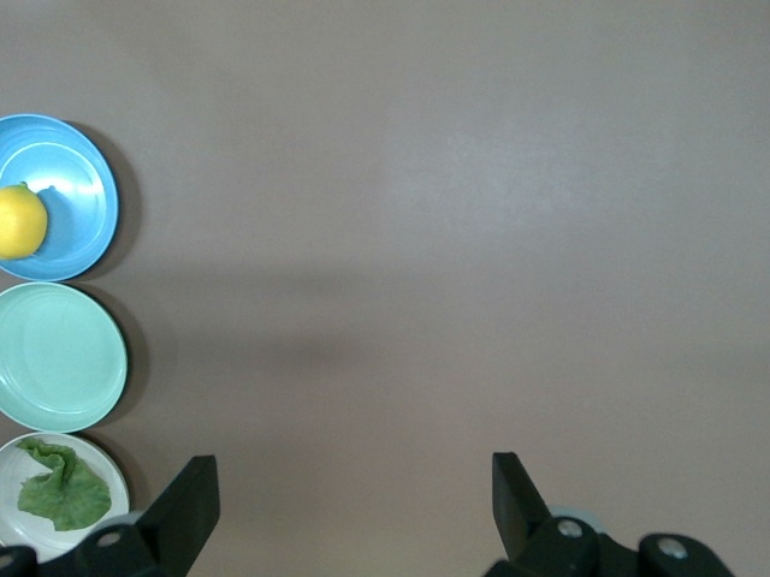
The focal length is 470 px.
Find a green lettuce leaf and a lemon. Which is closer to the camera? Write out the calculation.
Green lettuce leaf: pixel (67, 495), depth ≈ 61.1 cm
Lemon: pixel (22, 210), depth ≈ 52.5 cm
Depths: 52.5 < 61.1
Closer to the camera: lemon
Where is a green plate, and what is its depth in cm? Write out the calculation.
Location: (63, 348)
Opposite edges: (63, 285), (63, 432)
Apparent size = 432 − 285 = 147 px
Actual size ≈ 19.1 cm
Depth = focal length × actual size / apparent size = 470 × 19.1 / 147 = 61.1 cm
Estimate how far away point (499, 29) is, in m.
0.520
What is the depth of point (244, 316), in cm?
58.8
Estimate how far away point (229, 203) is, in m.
0.567
